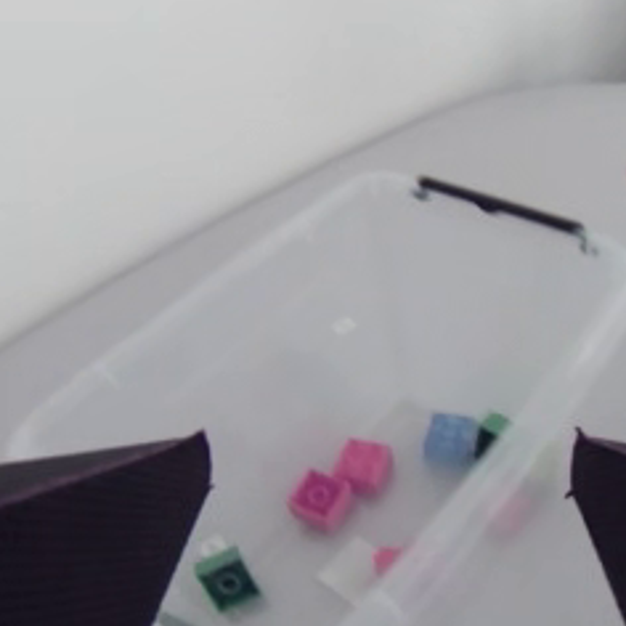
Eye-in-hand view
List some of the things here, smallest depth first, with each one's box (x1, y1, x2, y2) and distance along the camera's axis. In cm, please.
1. green toy block: [194, 546, 260, 613], 33.0 cm
2. pink toy block: [289, 470, 353, 533], 38.1 cm
3. pink toy block: [334, 438, 393, 496], 39.4 cm
4. blue toy block: [424, 414, 477, 467], 40.3 cm

